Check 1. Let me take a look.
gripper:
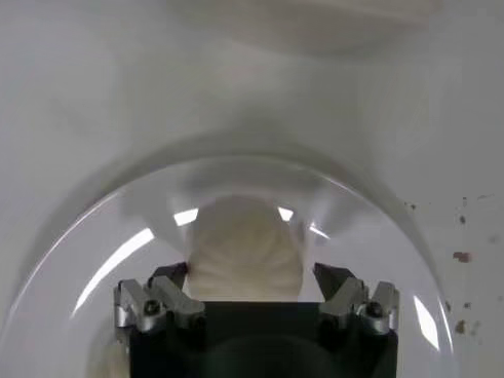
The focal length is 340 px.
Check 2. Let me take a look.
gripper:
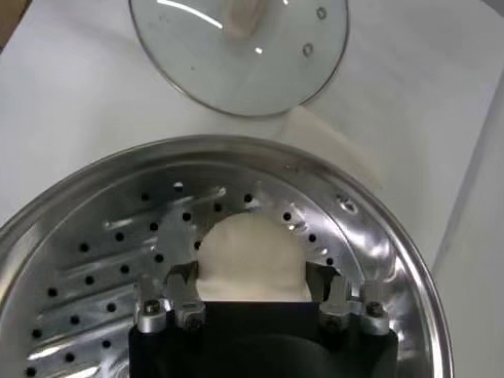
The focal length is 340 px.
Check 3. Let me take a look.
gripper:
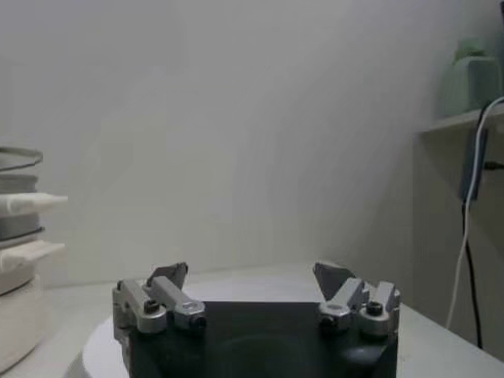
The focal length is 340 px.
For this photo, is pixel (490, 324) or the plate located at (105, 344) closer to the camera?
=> the plate located at (105, 344)
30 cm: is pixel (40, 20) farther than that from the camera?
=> yes
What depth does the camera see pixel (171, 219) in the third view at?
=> 72.4 cm
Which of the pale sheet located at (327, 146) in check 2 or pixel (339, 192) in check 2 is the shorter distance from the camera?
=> pixel (339, 192) in check 2
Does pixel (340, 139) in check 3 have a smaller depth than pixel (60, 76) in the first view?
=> no
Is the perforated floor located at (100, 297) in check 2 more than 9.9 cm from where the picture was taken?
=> yes
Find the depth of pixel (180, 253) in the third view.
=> 72.8 cm
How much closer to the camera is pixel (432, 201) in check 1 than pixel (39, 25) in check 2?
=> 8.4 cm
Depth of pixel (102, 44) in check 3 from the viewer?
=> 68.9 cm
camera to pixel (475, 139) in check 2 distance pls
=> 51.0 cm
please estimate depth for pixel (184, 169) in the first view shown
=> 21.6 cm
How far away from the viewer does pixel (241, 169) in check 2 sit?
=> 24.7 cm
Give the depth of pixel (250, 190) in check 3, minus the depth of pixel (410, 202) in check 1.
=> 48.9 cm
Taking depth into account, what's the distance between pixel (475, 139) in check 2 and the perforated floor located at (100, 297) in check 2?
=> 54.0 cm
